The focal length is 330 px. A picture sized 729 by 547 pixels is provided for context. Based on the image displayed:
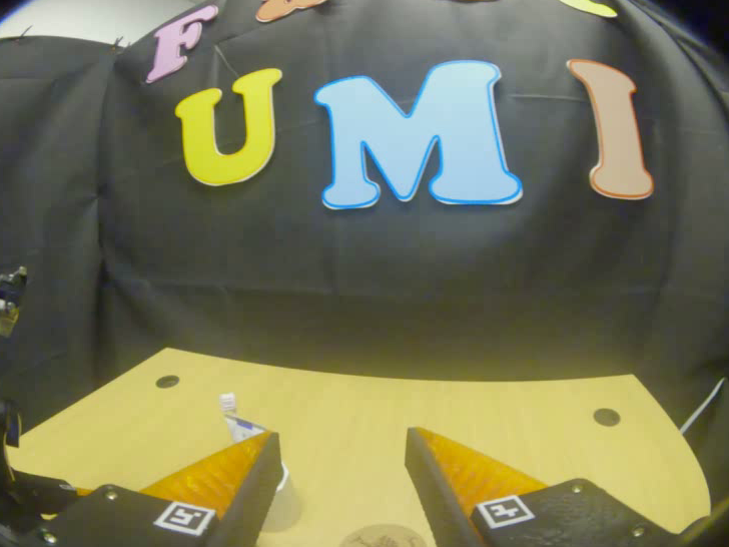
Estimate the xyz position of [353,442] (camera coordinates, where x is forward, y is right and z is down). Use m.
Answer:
(0.425, -0.012, 0.288)

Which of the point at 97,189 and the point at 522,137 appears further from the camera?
the point at 97,189

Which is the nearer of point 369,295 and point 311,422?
point 311,422

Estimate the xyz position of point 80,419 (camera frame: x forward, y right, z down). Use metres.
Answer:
(0.408, -0.598, 0.339)

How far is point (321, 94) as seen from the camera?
569 mm

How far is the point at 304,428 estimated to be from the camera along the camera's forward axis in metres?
0.463

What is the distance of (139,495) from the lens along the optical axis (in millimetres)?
58

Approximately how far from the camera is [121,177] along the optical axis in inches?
29.20

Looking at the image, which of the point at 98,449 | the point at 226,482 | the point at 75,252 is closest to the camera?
the point at 226,482

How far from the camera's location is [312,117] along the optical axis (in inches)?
23.00

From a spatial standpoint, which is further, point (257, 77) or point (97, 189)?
point (97, 189)

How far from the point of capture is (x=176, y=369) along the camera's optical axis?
66.5 cm

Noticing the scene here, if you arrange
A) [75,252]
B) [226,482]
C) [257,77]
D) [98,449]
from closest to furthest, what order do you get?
[226,482] → [98,449] → [257,77] → [75,252]

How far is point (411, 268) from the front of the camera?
0.575 metres

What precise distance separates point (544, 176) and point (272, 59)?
0.646 metres

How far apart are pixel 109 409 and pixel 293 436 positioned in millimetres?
435

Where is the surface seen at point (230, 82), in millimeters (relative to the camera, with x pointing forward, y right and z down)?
(612, -313, -544)

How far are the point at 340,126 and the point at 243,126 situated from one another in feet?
0.790

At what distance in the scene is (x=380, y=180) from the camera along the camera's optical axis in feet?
1.858

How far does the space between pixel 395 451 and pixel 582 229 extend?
507mm

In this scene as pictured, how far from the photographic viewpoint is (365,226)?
59.0 cm

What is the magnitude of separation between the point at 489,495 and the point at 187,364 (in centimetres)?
80.8

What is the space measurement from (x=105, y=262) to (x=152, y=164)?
1.428 ft
